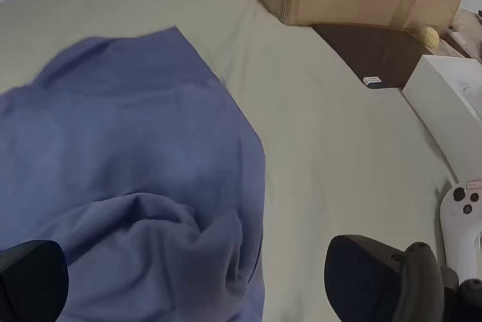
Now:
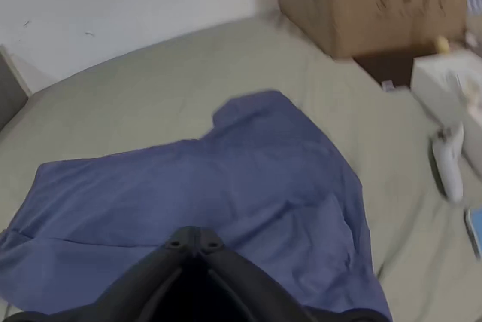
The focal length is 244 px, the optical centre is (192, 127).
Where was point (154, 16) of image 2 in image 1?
out of view
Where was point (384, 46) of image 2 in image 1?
[360, 18]
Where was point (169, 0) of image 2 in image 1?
out of view
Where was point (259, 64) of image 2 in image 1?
[161, 16]
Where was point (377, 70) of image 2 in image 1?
[351, 52]
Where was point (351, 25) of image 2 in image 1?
out of view
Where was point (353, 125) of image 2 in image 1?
[316, 161]
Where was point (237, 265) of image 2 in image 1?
on the gripper
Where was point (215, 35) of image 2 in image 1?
out of view
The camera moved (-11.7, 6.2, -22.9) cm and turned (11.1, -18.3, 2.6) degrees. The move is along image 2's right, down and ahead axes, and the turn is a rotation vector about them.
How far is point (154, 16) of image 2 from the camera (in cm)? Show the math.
Same point in image 1: out of view, so can't triangulate
Depth ≈ 108.6 cm
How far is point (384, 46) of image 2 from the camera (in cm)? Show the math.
Same point in image 1: (360, 18)
Lens distortion: too large to triangulate
Depth ≈ 49.5 cm
